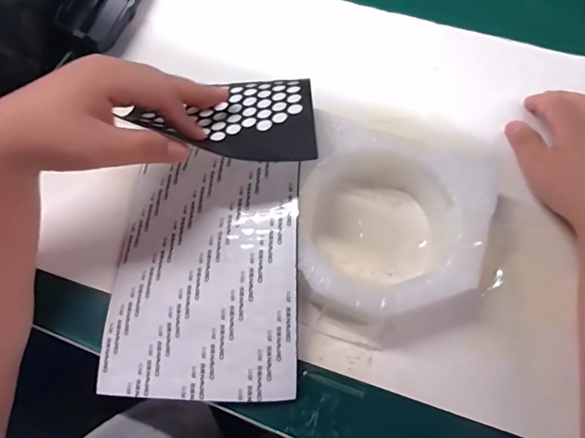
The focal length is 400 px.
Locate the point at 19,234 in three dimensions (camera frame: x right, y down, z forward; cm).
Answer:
(-17.2, 1.0, 24.7)

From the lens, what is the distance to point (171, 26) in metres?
0.411

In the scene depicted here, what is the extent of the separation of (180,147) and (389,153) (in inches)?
5.89

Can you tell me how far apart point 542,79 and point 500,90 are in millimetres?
43

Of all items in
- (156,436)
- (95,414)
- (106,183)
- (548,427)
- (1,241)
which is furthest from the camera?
(95,414)

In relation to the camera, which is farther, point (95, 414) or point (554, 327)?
point (95, 414)

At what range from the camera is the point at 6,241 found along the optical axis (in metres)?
0.240

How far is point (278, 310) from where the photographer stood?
0.864ft

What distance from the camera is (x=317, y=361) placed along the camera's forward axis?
276 mm

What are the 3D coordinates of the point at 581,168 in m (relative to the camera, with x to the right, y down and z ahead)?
(0.213, -0.038, 0.307)

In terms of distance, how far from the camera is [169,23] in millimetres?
410

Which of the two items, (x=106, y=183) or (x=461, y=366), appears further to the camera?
(x=106, y=183)

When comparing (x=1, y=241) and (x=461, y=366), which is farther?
(x=461, y=366)

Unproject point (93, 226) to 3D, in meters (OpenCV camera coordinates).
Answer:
(-0.156, 0.006, 0.309)

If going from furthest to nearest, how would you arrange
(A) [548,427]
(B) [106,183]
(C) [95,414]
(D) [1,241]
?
(C) [95,414]
(B) [106,183]
(A) [548,427]
(D) [1,241]

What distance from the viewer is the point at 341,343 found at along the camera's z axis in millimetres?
284

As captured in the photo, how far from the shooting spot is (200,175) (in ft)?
1.005

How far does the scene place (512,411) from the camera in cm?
27.6

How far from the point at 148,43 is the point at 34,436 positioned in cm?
41.6

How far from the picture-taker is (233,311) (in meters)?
0.265

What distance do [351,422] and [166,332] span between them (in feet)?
0.445

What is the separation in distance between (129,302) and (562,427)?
298 mm

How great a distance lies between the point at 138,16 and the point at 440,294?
375 millimetres
